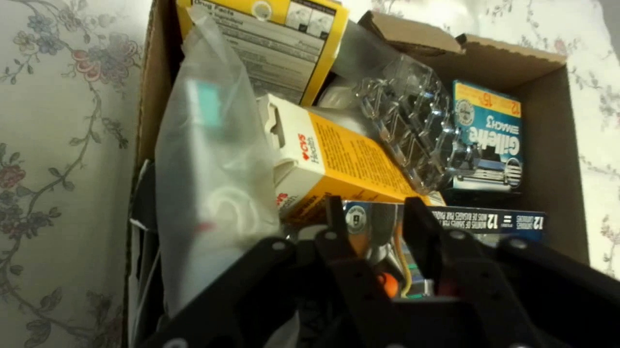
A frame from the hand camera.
is the yellow box located at [281, 53] closer than 30 cm to the camera
yep
Judging by depth only, is the dark Gillette box located at [489, 219] nearer to the viewer than the frosted plastic bag located at [213, 168]?
nope
Estimate the camera's range to point [213, 307]. I need it in cm. Number only.
9.1
the camera and point [398, 45] more than 30 cm apart?
nope
Tell me the distance between point [23, 277] and point [398, 45]. I need it in cm. Number only.
25.6
